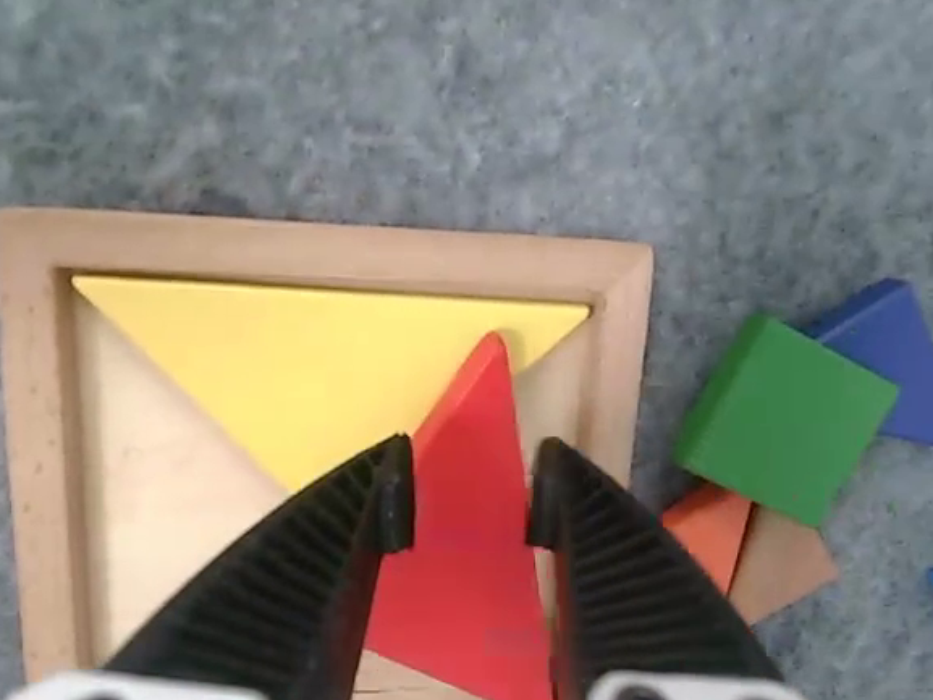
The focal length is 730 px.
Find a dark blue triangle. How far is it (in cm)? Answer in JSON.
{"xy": [893, 354], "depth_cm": 16.4}
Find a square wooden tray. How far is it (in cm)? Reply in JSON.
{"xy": [329, 248], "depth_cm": 13.9}
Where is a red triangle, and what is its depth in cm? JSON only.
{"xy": [472, 607], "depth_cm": 15.0}
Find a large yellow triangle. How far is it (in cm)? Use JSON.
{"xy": [312, 354], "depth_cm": 14.2}
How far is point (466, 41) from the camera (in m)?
0.142
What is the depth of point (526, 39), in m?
0.144
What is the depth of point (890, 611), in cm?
18.9
